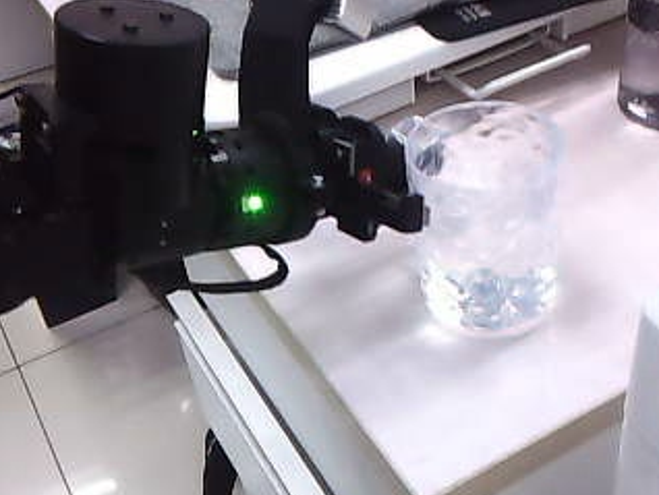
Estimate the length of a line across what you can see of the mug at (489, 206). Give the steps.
Real span ≈ 12.0 cm
Opposite edges: (475, 103), (508, 334)
Span in pixels = sqrt((508 - 475)^2 + (334 - 103)^2) = 233 px
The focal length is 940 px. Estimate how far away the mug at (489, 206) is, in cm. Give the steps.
Depth = focal length * real span / span in pixels = 940 * 12.0 / 233 = 48.4 cm
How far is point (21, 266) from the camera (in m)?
0.37
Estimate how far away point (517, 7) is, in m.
0.64
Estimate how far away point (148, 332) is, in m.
1.59
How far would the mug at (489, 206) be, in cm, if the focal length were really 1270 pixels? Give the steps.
Depth = focal length * real span / span in pixels = 1270 * 12.0 / 233 = 65.4 cm
